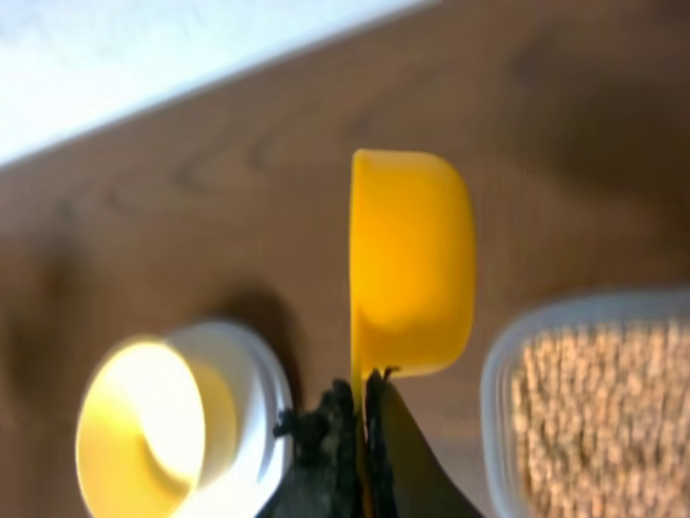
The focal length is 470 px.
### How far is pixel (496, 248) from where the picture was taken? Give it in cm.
around 30.8 cm

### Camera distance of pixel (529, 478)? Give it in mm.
around 217 mm

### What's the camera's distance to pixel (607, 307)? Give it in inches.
around 8.3 in

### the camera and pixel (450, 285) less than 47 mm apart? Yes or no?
no

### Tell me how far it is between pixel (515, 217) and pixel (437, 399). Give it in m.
around 0.129 m

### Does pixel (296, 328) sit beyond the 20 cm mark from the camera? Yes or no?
yes

